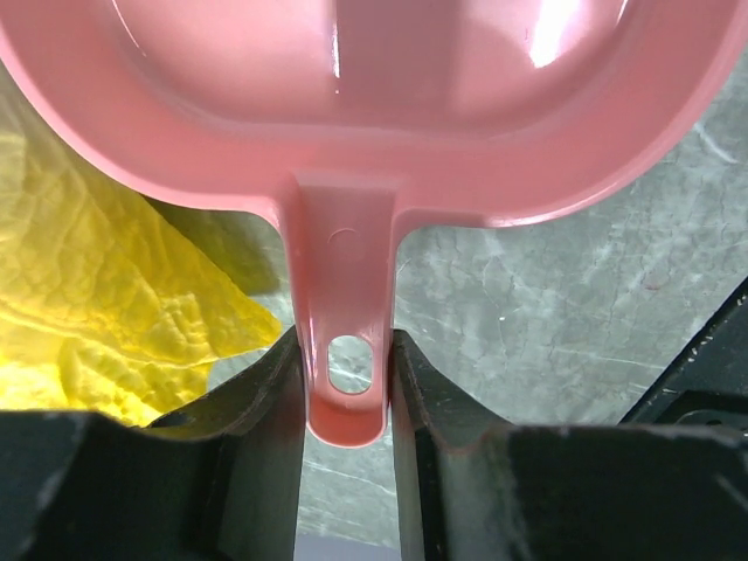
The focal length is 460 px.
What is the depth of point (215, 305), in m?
0.159
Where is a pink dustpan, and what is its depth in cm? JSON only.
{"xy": [357, 123], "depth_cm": 12.0}
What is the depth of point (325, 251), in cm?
11.2
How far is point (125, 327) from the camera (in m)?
0.129
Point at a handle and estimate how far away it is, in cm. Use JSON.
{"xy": [336, 227], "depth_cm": 10.9}
